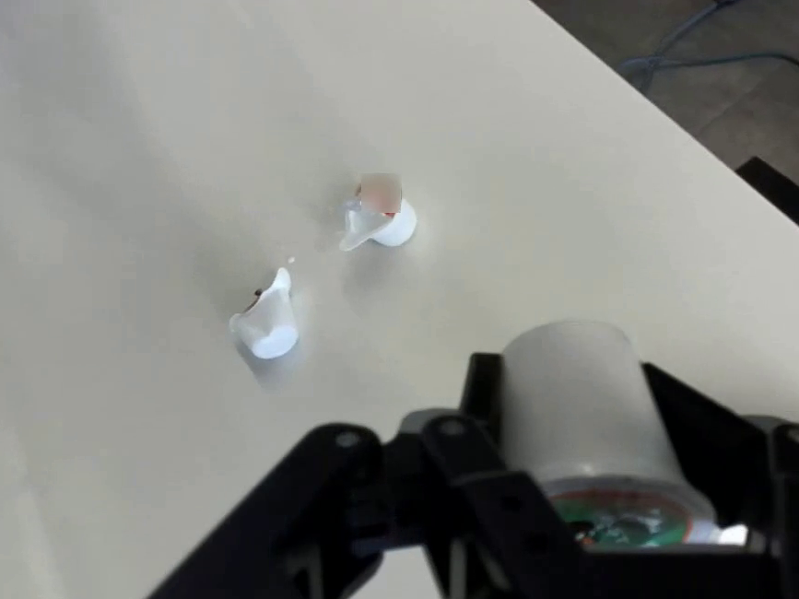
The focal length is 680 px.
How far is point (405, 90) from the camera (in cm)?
42.0
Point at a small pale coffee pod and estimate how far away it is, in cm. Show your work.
Pixel: (380, 214)
Edge pixels: (345, 212), (415, 212)
Apparent size = 415 - 345 = 70 px
Physical size ~ 3.9 cm
Depth = focal length * physical size / apparent size = 680 * 3.9 / 70 = 37.9 cm
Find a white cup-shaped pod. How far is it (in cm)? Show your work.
Pixel: (265, 322)
Edge pixels: (256, 298), (297, 338)
Apparent size = sqrt((297 - 256)**2 + (338 - 298)**2) = 57 px
Physical size ~ 3.2 cm
Depth = focal length * physical size / apparent size = 680 * 3.2 / 57 = 38.2 cm
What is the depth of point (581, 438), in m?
0.132
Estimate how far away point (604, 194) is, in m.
0.350
